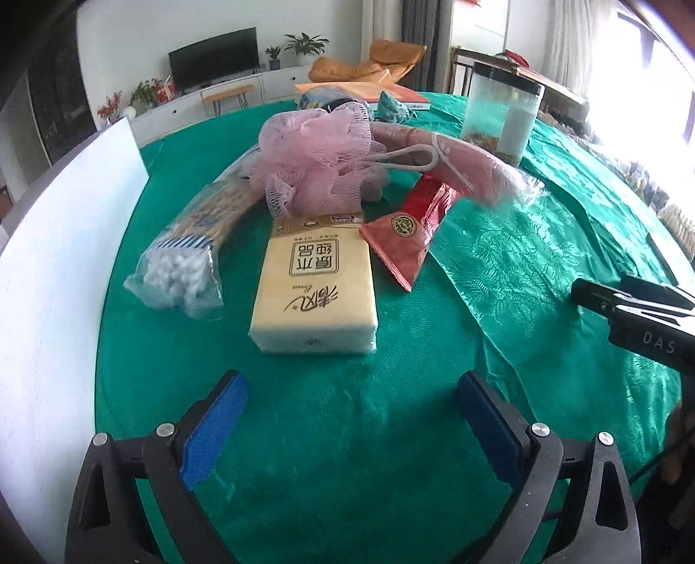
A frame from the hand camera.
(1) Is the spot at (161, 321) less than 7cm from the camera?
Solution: no
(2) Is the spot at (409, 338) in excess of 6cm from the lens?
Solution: yes
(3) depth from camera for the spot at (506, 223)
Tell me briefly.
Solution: Maybe 18.5cm.
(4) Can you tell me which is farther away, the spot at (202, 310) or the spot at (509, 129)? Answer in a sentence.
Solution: The spot at (509, 129) lies farther out.
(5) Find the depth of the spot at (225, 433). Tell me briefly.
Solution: About 8.5cm from the camera.
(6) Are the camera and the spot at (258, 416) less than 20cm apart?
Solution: yes
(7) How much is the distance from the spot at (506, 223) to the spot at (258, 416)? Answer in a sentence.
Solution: It comes to 21.7cm.
